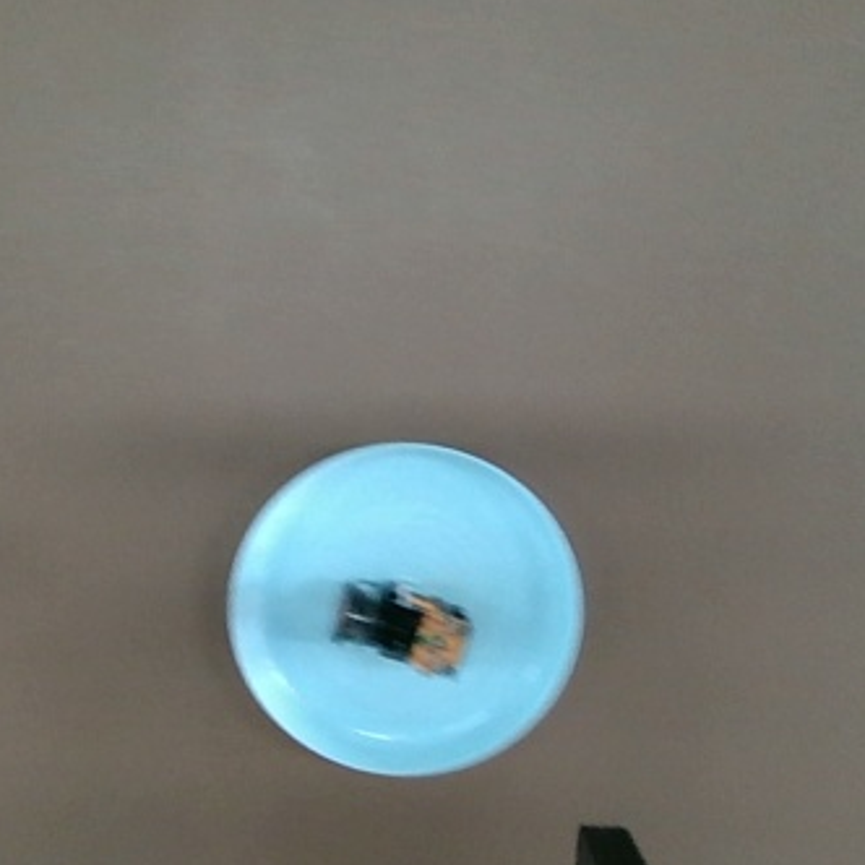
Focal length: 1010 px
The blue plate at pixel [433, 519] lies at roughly 53.8 centimetres from the camera.
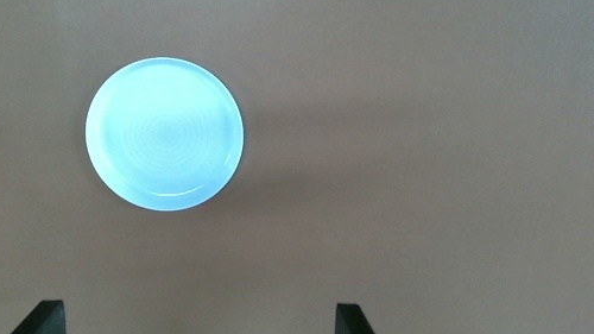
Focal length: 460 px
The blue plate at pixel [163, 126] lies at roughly 55.0 centimetres from the camera.
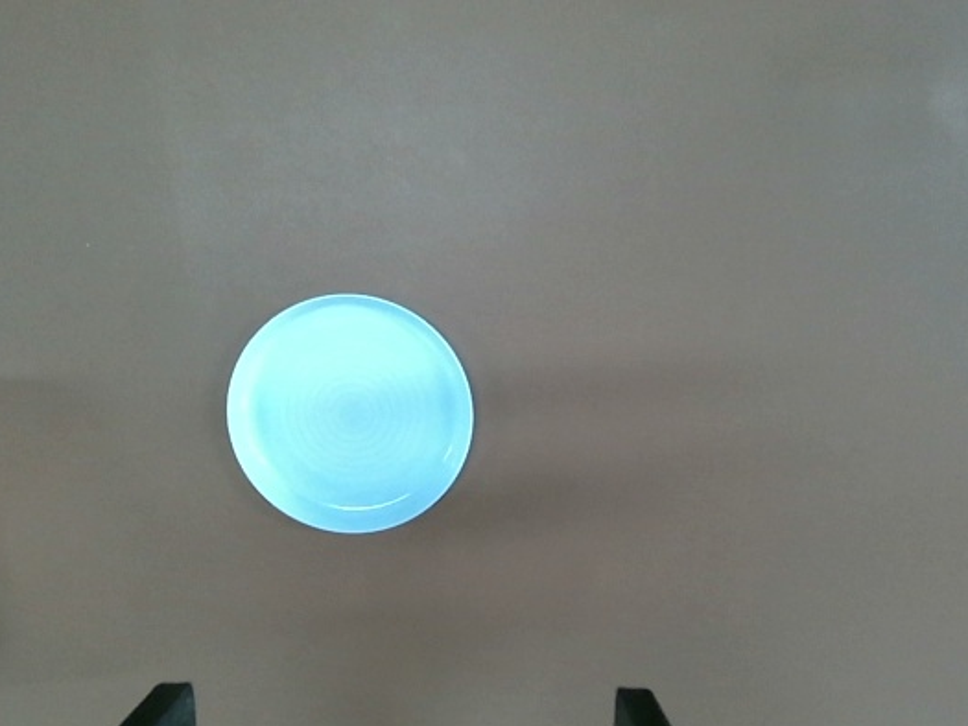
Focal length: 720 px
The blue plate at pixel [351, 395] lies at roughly 54.5 centimetres from the camera.
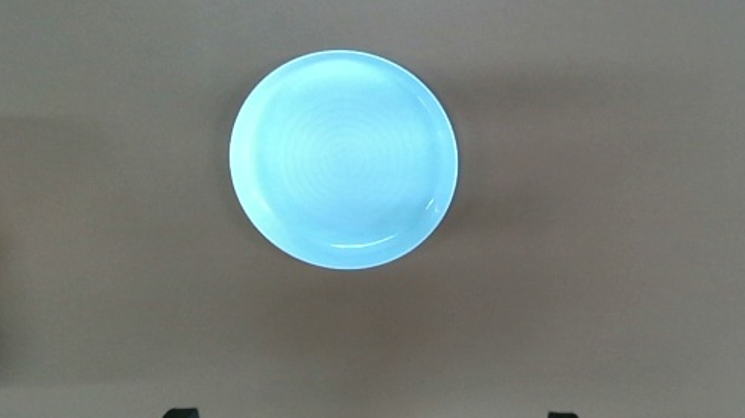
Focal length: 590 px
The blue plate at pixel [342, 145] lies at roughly 48.4 centimetres from the camera.
